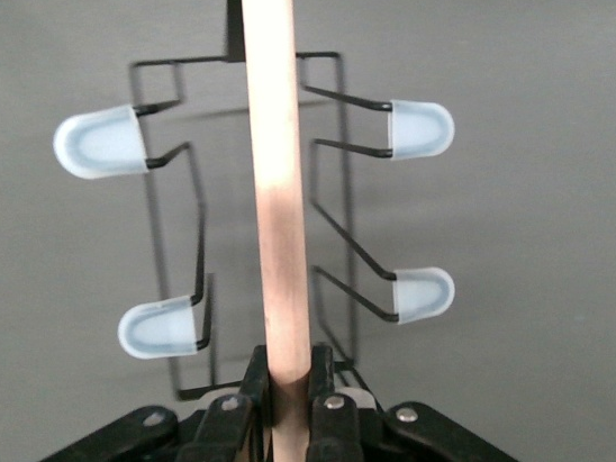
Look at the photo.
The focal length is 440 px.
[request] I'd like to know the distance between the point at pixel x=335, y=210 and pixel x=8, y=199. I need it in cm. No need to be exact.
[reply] 29
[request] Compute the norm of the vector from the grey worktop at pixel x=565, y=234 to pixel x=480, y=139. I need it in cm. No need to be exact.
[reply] 14
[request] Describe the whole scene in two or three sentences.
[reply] A black wire rack with pale, translucent tips on its prongs is seen against a plain grey surface. A light wooden rod runs up the middle of the view, in front of the rack. Black gripper parts with metal screws are at the bottom edge, around the lower end of the rod.
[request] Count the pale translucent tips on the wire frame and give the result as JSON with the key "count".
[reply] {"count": 4}
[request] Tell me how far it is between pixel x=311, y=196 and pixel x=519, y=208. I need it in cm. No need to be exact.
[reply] 21
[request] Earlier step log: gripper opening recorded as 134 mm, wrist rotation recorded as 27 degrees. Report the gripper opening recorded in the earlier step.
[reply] 134 mm
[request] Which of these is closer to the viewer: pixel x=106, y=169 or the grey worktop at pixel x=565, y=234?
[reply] pixel x=106, y=169
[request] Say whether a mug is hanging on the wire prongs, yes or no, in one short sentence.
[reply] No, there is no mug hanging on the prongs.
